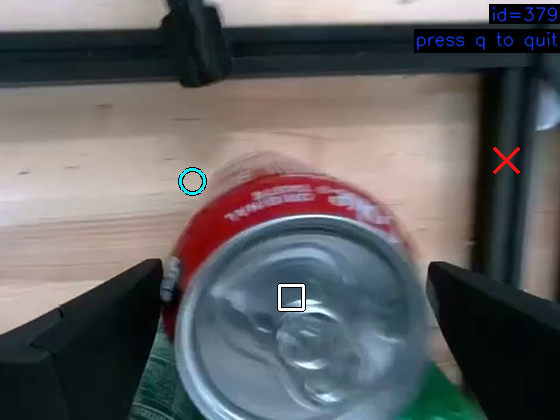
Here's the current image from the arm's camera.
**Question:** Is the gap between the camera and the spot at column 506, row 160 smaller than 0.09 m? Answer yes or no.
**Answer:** no

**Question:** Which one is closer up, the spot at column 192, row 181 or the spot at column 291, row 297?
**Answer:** the spot at column 291, row 297

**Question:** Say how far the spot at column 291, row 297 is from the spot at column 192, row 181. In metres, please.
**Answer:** 0.114 m

